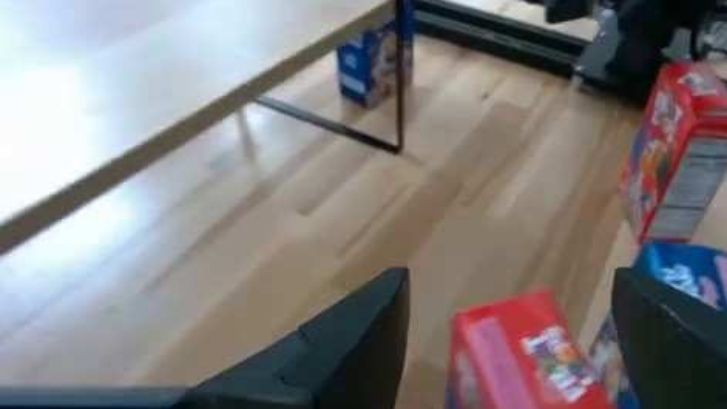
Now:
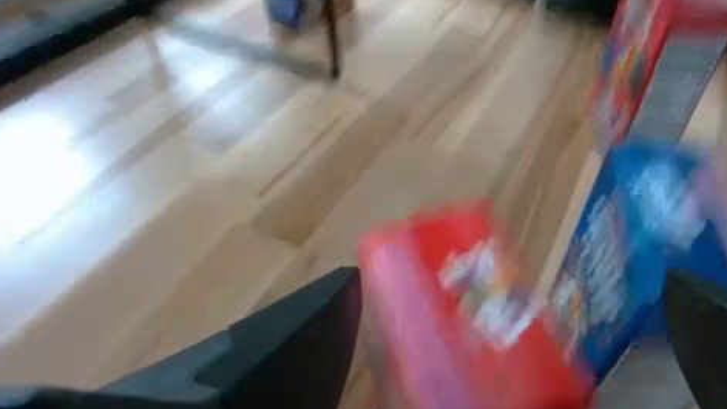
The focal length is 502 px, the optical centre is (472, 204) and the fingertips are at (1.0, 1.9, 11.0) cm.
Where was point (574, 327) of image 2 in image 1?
[614, 383]
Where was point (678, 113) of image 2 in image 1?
[699, 199]
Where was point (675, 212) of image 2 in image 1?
[700, 295]
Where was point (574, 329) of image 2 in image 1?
[614, 384]
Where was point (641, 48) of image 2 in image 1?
[668, 142]
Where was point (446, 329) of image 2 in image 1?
[529, 388]
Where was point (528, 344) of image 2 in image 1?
[587, 400]
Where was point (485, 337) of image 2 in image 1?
[557, 394]
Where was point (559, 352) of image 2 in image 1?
[610, 407]
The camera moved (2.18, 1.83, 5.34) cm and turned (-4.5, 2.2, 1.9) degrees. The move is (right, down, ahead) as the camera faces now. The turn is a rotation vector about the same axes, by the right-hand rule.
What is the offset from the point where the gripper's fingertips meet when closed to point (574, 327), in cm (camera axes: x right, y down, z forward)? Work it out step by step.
Match in image 1: (614, 383)
Lens distortion: small
Without the rotation = (614, 383) rotated by (4.5, -2.2, -1.9) degrees = (595, 334)
Disparity in x = 595 - 574 = 21 px
Pixels from centre = 595 - 472 = 123 px
Depth = (focal length * move right - pixels from centre * move ahead) / disparity = (502 * 2.18 - 123 * 5.34) / 21 = (1094.36 - 656.82) / 21 = 437.54 / 21 = 20.8 cm
Right of the camera = (x - centre x) * depth / focal length = (574 - 472) * 20.8 / 502 = 4.2 cm
Down from the camera = (y - centre y) * depth / focal length = (327 - 204) * 20.8 / 502 = 5.1 cm
From the fingertips = (right, down, depth) - fingertips = (4.2, 5.1, 20.8) - (1.0, 1.9, 11.0) = (3.2, 3.2, 9.8) cm
Between the fingers? no
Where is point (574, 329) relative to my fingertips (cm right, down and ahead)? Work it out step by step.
Match in image 1: (614, 384)
Lens distortion: small
Without the rotation = (614, 384) rotated by (4.5, -2.2, -1.9) degrees = (595, 335)
Disparity in x = 595 - 574 = 21 px
Pixels from centre = 595 - 472 = 123 px
Depth = (focal length * move right - pixels from centre * move ahead) / disparity = (502 * 2.18 - 123 * 5.34) / 21 = (1094.36 - 656.82) / 21 = 437.54 / 21 = 20.8 cm
Right of the camera = (x - centre x) * depth / focal length = (574 - 472) * 20.8 / 502 = 4.2 cm
Down from the camera = (y - centre y) * depth / focal length = (329 - 204) * 20.8 / 502 = 5.2 cm
From the fingertips = (right, down, depth) - fingertips = (4.2, 5.2, 20.8) - (1.0, 1.9, 11.0) = (3.2, 3.3, 9.8) cm
Between the fingers? no
